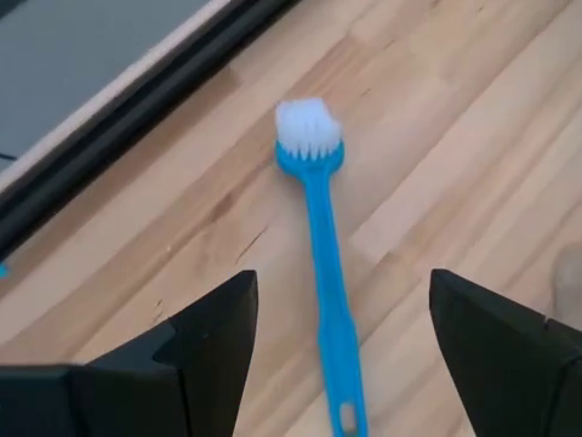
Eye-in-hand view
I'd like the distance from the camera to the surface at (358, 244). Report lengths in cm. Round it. ~23 cm
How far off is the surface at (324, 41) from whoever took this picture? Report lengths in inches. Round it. ~10 in
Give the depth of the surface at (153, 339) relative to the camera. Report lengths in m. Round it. ~0.07 m
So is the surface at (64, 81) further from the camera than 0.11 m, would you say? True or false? true
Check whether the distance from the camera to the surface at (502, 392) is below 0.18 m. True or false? true
